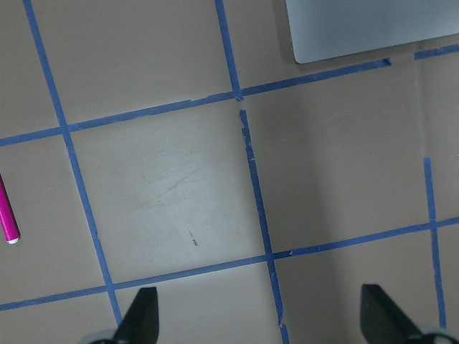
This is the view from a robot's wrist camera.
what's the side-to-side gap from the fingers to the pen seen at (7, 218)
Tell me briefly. It comes to 13.0 inches left.
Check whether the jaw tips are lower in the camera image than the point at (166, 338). No.
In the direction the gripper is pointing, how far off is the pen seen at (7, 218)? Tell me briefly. 11.8 inches in the pointing direction.
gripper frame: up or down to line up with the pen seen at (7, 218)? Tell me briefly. It's down.
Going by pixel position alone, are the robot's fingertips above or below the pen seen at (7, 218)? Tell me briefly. In the picture, the robot's fingertips are below the pen seen at (7, 218).
